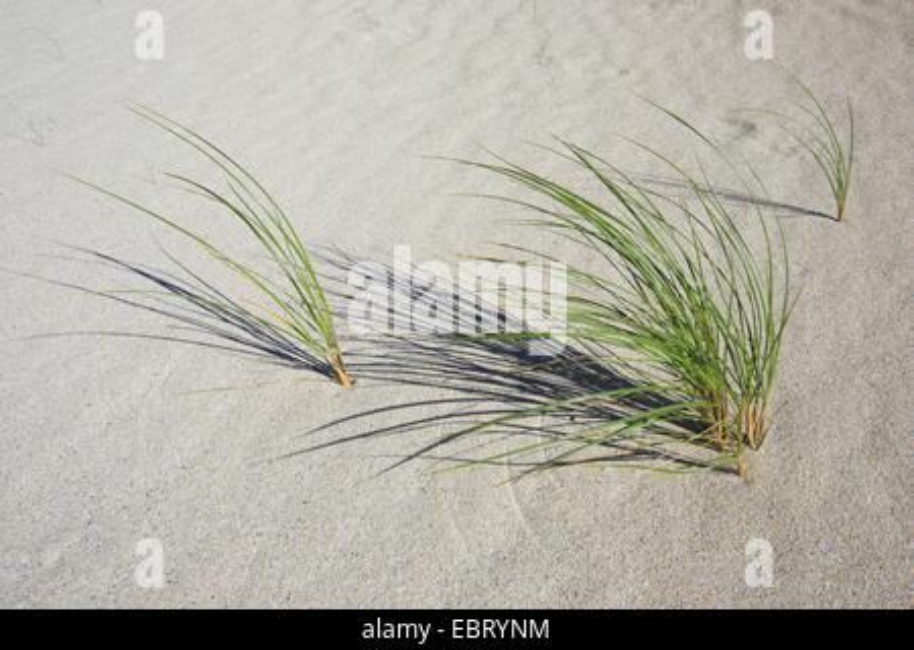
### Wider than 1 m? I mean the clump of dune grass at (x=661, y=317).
No.

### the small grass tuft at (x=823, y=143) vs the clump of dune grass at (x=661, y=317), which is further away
The small grass tuft.

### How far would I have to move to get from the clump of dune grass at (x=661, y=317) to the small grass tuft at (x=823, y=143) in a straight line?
0.73 m.

